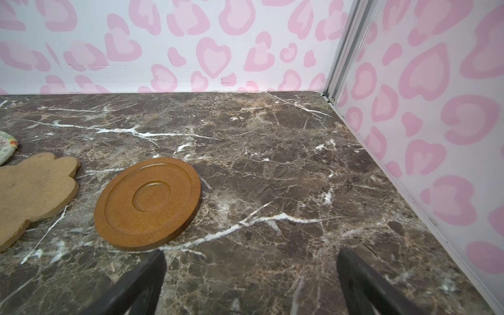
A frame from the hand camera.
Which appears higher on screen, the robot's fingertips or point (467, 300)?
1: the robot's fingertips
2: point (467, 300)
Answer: 1
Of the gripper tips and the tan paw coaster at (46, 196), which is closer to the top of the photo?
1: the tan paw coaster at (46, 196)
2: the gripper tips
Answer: 1
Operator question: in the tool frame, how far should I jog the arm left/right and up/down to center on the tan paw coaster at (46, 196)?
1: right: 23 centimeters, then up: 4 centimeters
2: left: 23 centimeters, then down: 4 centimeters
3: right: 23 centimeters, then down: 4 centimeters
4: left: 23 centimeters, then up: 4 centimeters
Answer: 2
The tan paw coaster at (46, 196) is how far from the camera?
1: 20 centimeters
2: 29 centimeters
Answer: 1
